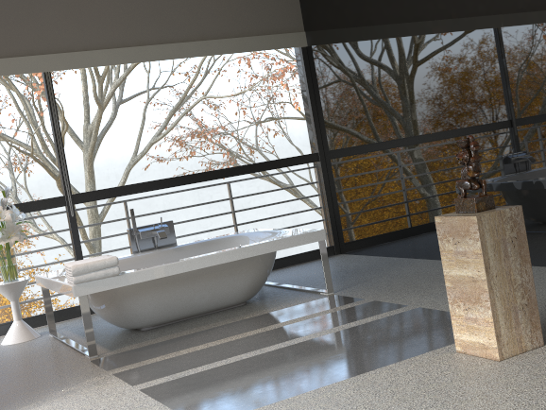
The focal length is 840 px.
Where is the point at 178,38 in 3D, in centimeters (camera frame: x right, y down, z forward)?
(-90, -159, 798)

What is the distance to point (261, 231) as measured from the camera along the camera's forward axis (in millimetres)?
7219

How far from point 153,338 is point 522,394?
10.4 ft

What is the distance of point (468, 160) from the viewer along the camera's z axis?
13.3ft

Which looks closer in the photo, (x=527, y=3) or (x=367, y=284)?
(x=527, y=3)

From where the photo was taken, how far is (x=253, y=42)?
8304 mm

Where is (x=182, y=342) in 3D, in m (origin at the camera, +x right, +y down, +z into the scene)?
(-0.60, 0.91, 5.68)

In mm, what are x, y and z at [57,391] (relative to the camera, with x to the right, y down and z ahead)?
(-1234, 1068, 4940)

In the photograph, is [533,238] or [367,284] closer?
[533,238]

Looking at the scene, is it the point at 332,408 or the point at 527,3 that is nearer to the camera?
the point at 332,408

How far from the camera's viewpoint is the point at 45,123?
912 cm

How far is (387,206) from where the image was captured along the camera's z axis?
7770 millimetres

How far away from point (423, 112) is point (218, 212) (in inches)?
138

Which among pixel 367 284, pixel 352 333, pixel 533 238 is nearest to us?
pixel 352 333

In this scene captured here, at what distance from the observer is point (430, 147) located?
23.0 ft

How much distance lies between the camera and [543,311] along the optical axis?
186 inches

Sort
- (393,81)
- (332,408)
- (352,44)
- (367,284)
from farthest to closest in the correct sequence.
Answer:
(352,44) > (393,81) > (367,284) > (332,408)

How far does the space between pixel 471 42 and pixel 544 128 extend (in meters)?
0.96

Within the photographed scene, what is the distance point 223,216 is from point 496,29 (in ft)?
15.2

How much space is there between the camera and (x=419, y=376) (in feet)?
12.9

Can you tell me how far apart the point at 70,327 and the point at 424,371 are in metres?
3.95

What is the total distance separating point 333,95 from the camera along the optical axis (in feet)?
27.2

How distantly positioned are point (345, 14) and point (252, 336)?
11.9ft
